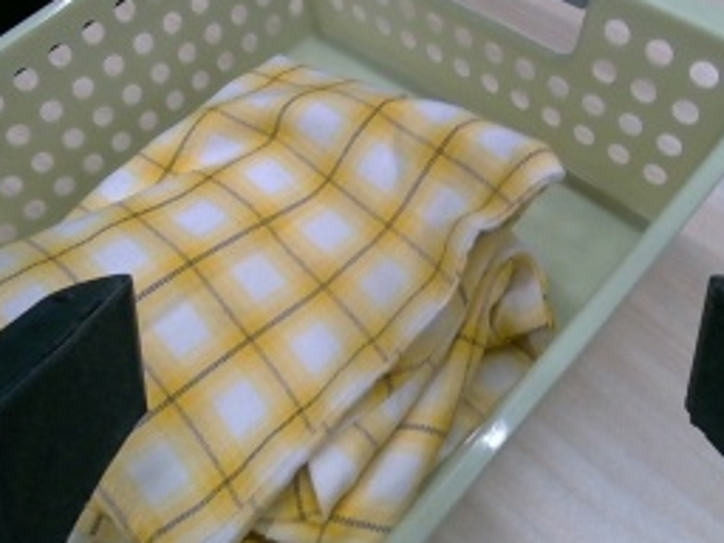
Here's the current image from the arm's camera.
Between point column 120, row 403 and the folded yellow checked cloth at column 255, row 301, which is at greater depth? The folded yellow checked cloth at column 255, row 301
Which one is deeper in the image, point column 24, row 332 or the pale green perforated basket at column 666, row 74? The pale green perforated basket at column 666, row 74
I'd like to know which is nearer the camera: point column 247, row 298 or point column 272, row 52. Point column 247, row 298
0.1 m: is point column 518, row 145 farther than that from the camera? Yep
